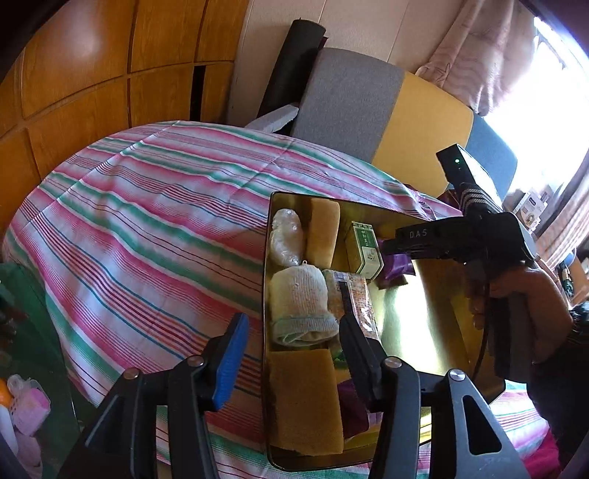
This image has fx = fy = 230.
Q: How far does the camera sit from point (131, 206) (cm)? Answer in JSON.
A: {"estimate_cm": 25.9}
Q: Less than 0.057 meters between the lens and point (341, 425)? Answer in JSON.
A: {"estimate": false}
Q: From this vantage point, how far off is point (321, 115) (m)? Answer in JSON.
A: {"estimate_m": 0.819}
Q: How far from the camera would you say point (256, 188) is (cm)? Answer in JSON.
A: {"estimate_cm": 34.1}
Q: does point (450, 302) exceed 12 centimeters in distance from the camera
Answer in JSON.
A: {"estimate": true}
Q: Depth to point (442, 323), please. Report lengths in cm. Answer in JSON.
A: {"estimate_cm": 24.8}
